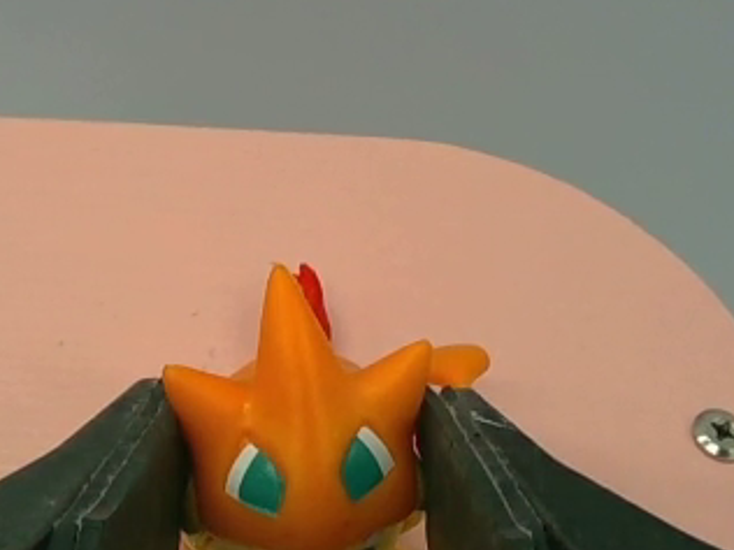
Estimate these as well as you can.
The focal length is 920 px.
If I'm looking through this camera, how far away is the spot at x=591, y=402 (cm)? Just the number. 20.1
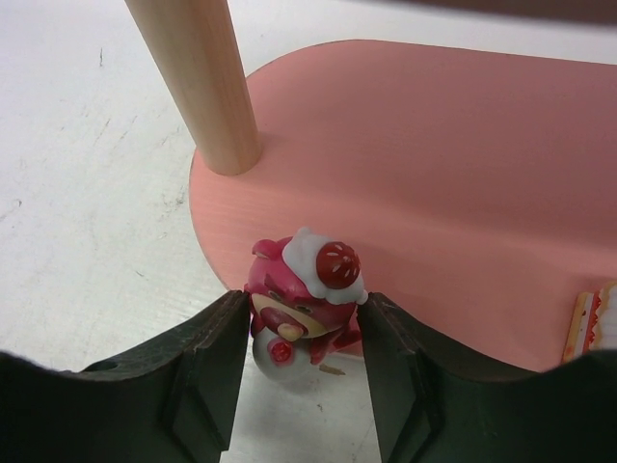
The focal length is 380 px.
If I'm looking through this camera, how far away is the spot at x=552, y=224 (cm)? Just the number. 17.3
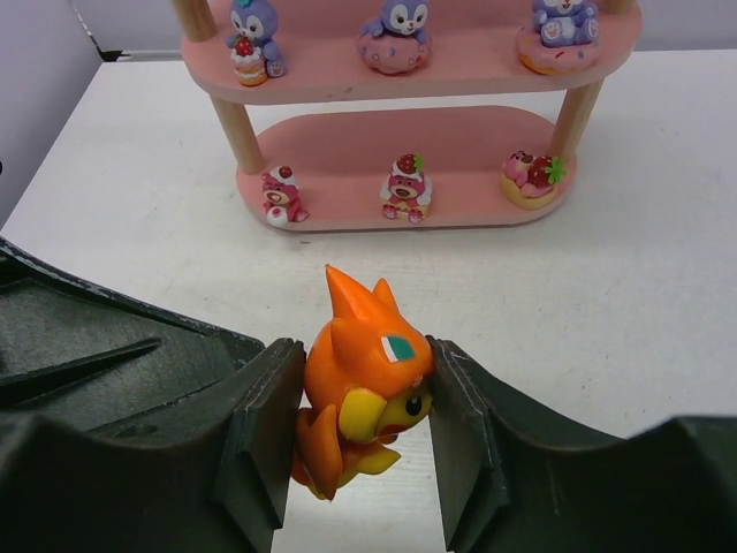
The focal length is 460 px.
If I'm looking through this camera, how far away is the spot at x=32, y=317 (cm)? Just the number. 13.4
